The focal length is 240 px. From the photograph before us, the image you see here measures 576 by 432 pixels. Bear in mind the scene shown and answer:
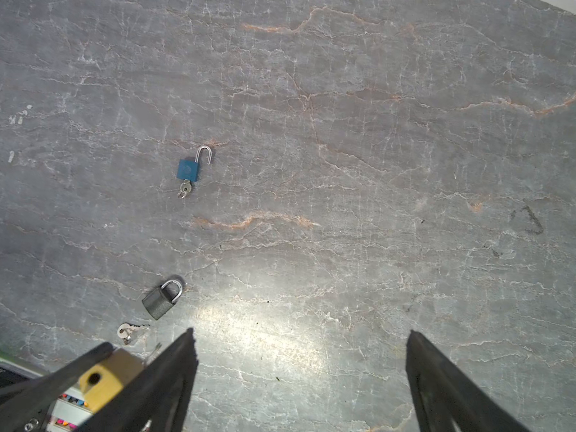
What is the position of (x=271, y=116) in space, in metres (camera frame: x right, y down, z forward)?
(-0.021, -0.131, 0.338)

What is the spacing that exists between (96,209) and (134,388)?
1.165 ft

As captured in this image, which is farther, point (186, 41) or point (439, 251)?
point (186, 41)

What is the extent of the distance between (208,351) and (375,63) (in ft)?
1.437

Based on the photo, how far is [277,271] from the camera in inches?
13.12

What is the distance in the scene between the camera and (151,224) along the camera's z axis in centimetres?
34.3

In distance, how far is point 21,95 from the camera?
13.99 inches

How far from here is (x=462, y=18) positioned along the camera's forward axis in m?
0.328

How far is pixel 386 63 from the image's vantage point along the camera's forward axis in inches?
13.06

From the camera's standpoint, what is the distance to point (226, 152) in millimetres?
340

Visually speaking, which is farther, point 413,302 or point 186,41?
point 186,41

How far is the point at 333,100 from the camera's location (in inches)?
13.15

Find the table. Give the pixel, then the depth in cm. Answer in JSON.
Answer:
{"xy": [418, 157], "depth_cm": 32.7}

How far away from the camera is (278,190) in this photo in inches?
13.20

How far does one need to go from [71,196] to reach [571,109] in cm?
71.2

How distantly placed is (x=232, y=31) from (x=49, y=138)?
0.955 feet

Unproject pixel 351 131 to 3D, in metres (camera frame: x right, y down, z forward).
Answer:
(0.090, -0.111, 0.332)
